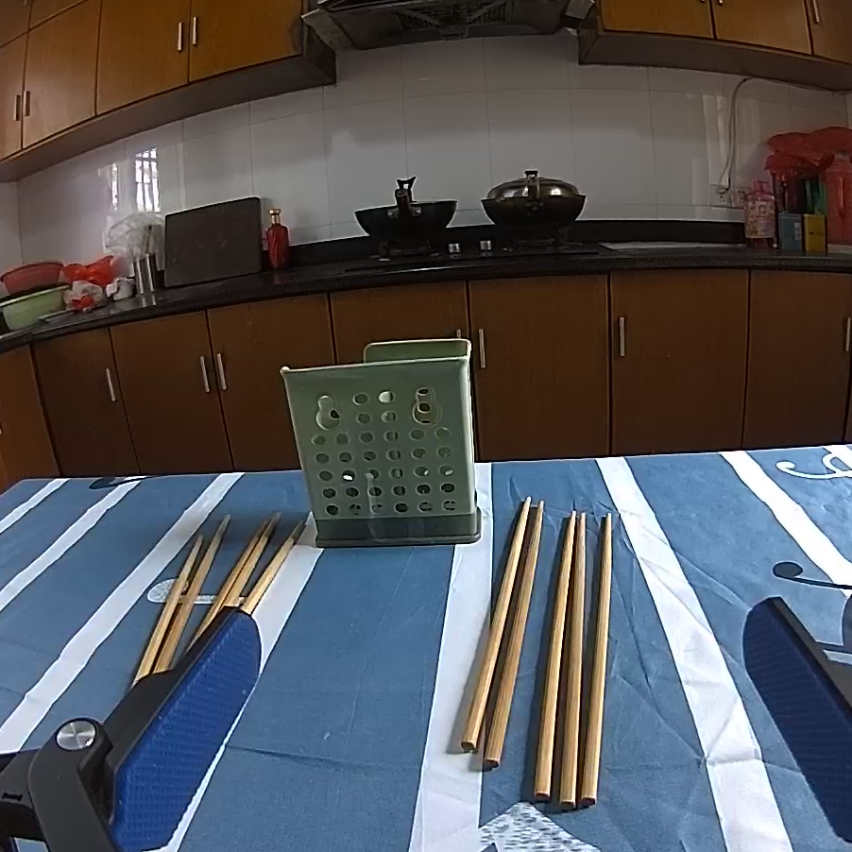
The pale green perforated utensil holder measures 128 mm across.
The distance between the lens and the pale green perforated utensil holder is 403 mm.
